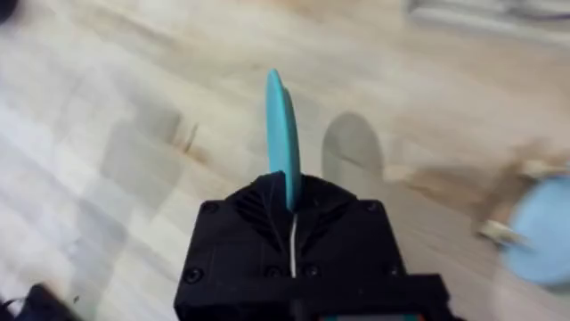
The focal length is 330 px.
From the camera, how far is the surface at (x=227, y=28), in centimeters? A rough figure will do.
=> About 45 centimeters
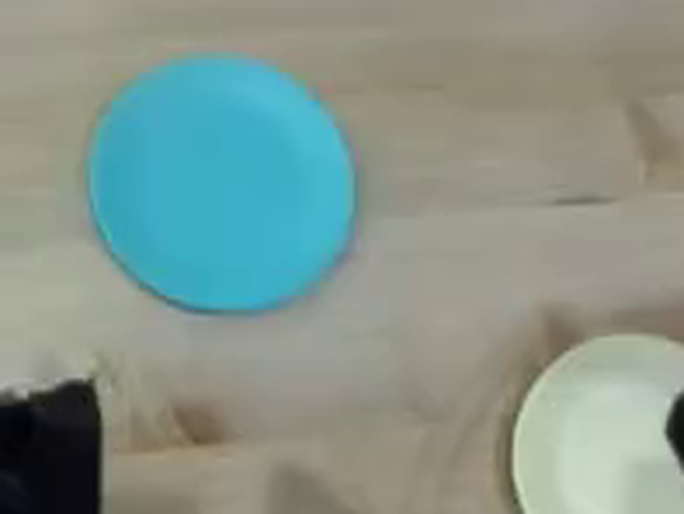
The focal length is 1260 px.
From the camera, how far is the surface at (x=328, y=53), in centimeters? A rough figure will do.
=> About 58 centimeters
